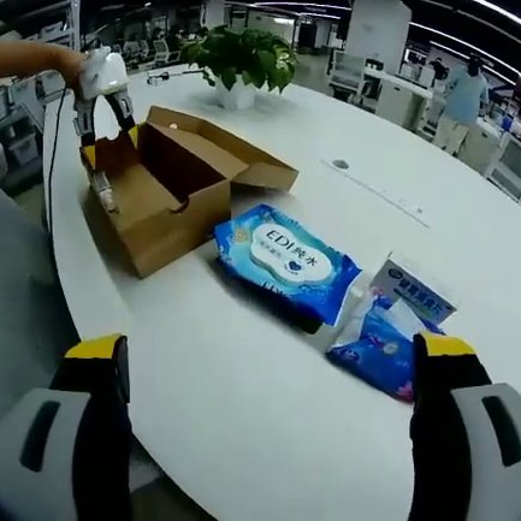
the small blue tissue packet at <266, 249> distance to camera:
30.7 centimetres
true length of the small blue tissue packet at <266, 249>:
17.0 centimetres
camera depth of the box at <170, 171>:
42.9 centimetres
